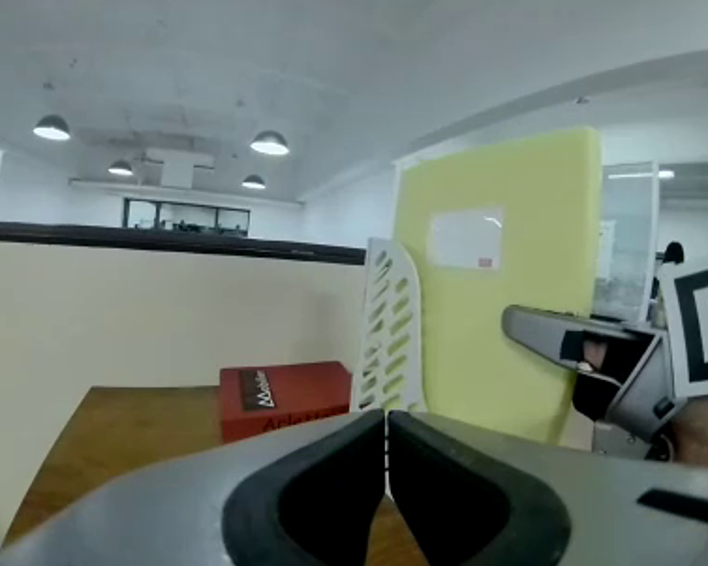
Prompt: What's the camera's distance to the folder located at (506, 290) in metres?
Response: 0.21 m

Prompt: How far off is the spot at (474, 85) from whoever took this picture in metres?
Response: 1.87 m

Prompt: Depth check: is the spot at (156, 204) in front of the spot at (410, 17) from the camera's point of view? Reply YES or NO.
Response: NO

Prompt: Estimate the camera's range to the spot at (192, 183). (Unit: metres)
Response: 5.22 m

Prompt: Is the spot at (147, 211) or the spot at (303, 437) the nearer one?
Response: the spot at (303, 437)

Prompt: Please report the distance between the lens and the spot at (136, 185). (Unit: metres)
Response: 5.03 m

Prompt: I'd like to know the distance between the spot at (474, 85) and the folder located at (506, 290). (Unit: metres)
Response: 2.45 m

